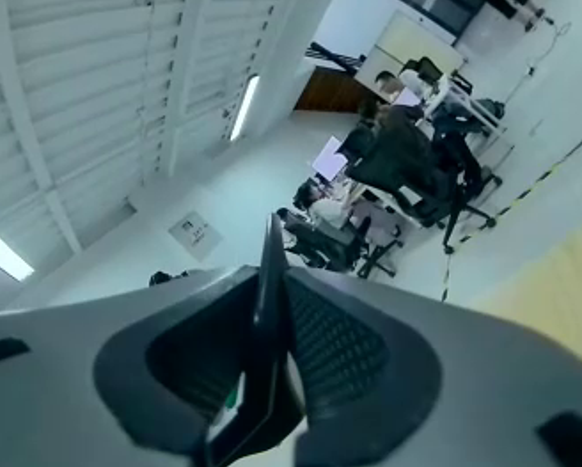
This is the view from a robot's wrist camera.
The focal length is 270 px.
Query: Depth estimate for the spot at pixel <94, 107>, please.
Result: around 5.6 feet
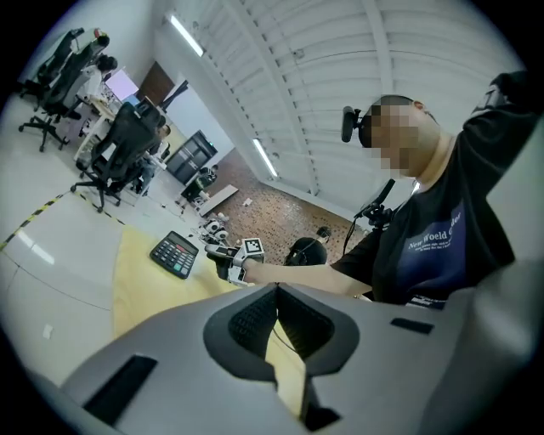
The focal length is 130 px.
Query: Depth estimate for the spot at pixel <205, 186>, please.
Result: around 10.6 feet
